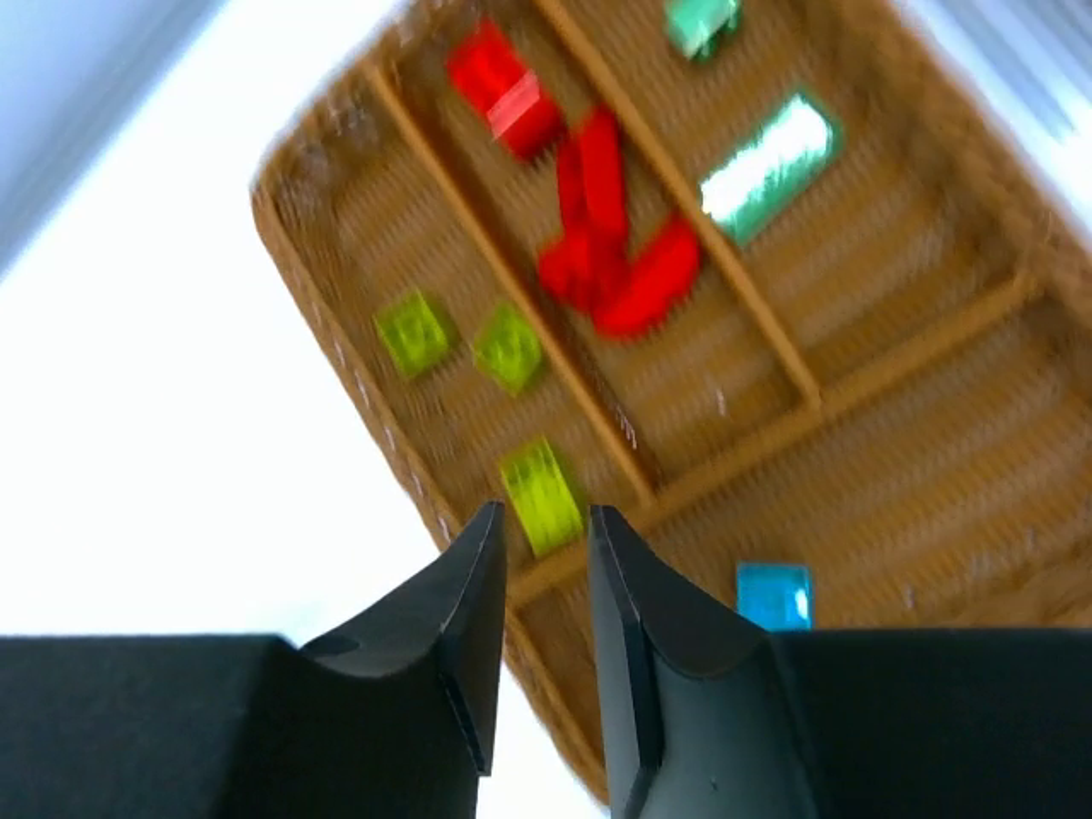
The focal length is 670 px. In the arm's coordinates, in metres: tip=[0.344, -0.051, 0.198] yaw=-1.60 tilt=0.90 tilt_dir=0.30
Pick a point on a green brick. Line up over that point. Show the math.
Green brick: pixel (415, 328)
Going straight down, the gripper lands at: (704, 452)
Offset right in the picture ≈ -0.152 m
Offset up in the picture ≈ 0.067 m
Picture right, in the arm's axes = (cos(yaw), sin(yaw)) = (cos(-1.60), sin(-1.60)) = (-0.029, -1.000)
Picture up, in the arm's axes = (-sin(yaw), cos(yaw)) = (1.000, -0.029)
Move = offset right · picture right + offset up · picture up = -0.152 · (-0.029, -1.000) + 0.067 · (1.000, -0.029) = (0.071, 0.150) m
New position = tip + move = (0.344, -0.051) + (0.071, 0.150) = (0.415, 0.099) m
Distance to move = √(0.071² + 0.150²) = 0.166 m
Lined up to begin with (within 0.02 m)? 0.166 ≥ 0.02, so no
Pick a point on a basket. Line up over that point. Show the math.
Basket: pixel (900, 354)
Going straight down, the gripper lands at: (704, 452)
Offset right in the picture ≈ 0.085 m
Offset up in the picture ≈ 0.043 m
Picture right, in the arm's axes = (cos(yaw), sin(yaw)) = (cos(-1.60), sin(-1.60)) = (-0.029, -1.000)
Picture up, in the arm's axes = (-sin(yaw), cos(yaw)) = (1.000, -0.029)
Move = offset right · picture right + offset up · picture up = 0.085 · (-0.029, -1.000) + 0.043 · (1.000, -0.029) = (0.041, -0.086) m
New position = tip + move = (0.344, -0.051) + (0.041, -0.086) = (0.385, -0.137) m
Distance to move = √(0.041² + (-0.086)²) = 0.095 m
Lined up to begin with (within 0.02 m)? 0.095 ≥ 0.02, so no
